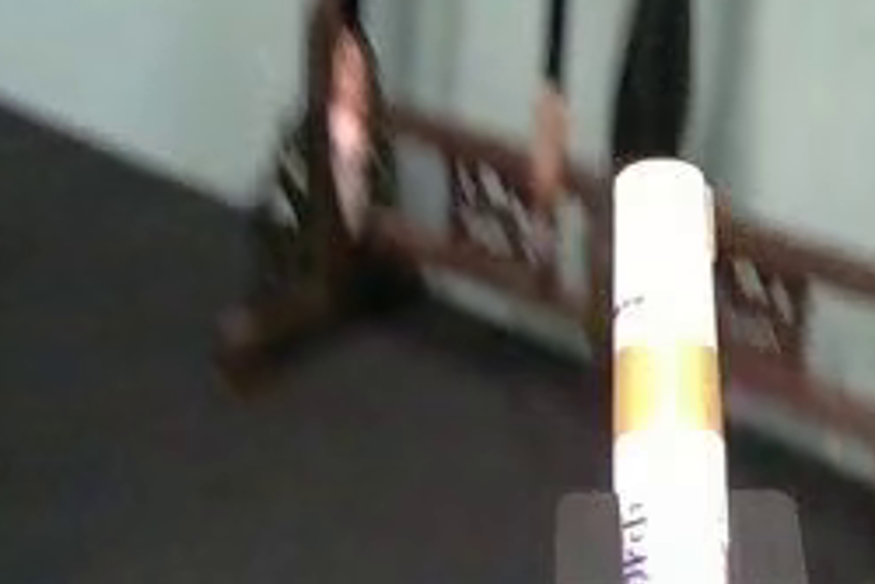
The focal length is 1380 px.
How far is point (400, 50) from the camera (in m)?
0.566
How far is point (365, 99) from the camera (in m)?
0.482
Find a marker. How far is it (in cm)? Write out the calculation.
Location: (670, 452)
Endpoints: (617, 486), (726, 483)
Apparent span = √((726 - 617)² + (486 - 483)²) = 109 px
Real span ≈ 1.2 cm
Depth = focal length × real span / apparent span = 1380 × 1.2 / 109 = 15.2 cm
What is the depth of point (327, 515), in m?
0.441
